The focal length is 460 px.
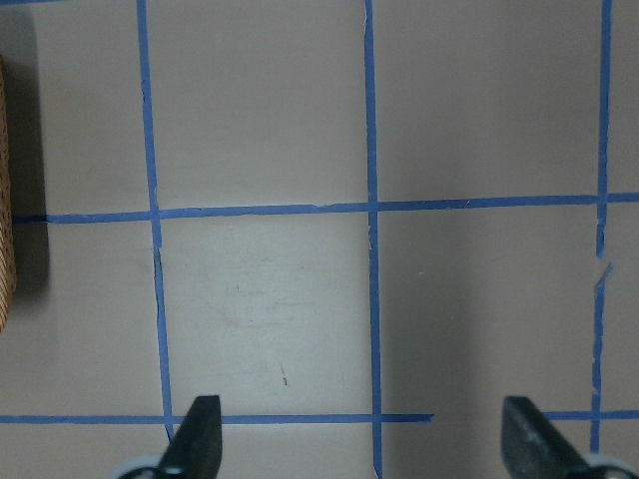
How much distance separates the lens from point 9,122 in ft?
1.660

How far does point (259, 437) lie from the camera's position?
0.529 metres

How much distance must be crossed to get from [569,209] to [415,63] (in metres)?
0.223

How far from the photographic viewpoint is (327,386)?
1.703 ft

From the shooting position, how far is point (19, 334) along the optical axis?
0.530 metres

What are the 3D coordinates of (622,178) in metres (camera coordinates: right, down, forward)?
(0.312, -0.063, 0.481)

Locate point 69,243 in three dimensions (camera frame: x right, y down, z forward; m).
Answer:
(-0.285, 0.006, 0.517)

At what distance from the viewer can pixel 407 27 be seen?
476mm

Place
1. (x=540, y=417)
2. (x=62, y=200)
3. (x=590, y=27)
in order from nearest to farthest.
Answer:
(x=540, y=417) < (x=590, y=27) < (x=62, y=200)

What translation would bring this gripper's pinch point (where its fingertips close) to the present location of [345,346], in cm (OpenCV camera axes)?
(1.3, 6.2, 35.3)

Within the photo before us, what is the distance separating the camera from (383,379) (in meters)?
0.515

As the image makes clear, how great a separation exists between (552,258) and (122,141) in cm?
48.1

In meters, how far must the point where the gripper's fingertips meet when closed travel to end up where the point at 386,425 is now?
0.395

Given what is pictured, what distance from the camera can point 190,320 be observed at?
1.703 ft

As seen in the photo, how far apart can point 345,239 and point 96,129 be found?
29.7 centimetres

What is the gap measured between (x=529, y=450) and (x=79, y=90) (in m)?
0.539

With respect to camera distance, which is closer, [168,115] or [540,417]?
[540,417]

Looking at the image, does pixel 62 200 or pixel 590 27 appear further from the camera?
pixel 62 200

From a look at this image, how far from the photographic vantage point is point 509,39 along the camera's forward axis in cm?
47.2

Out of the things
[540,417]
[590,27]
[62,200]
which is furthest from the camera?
[62,200]

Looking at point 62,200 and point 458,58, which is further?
point 62,200

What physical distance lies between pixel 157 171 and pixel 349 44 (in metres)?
0.246

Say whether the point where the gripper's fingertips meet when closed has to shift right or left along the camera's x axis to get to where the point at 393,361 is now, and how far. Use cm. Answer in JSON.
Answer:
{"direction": "right", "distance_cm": 6.6}

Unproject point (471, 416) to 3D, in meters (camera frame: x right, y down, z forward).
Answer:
(0.165, 0.199, 0.515)

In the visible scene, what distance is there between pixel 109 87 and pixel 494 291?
1.545 ft

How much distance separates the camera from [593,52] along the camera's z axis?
1.540ft

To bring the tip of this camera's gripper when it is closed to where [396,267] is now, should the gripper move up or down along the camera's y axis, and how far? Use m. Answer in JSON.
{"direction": "up", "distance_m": 0.027}
